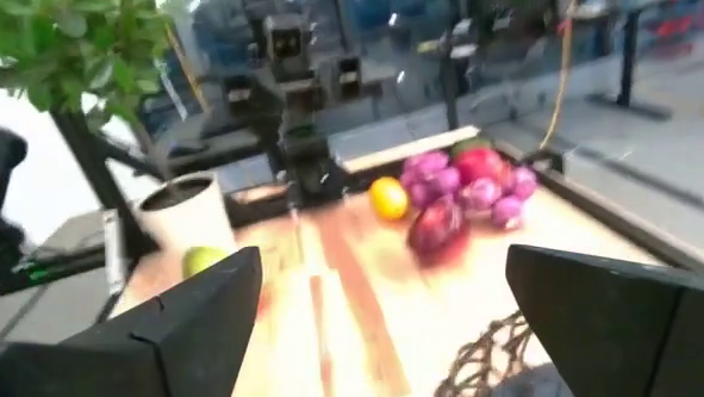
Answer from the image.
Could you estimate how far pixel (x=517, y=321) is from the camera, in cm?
28.7 cm

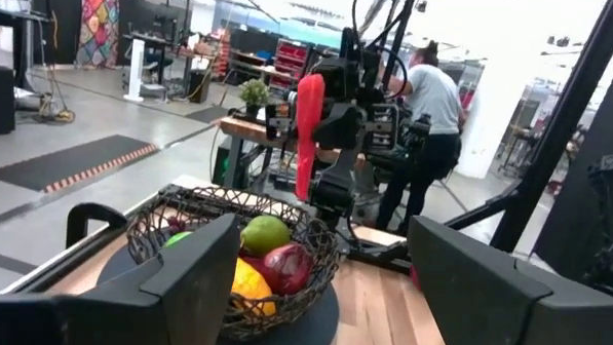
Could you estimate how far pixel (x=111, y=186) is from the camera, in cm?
247.2 cm

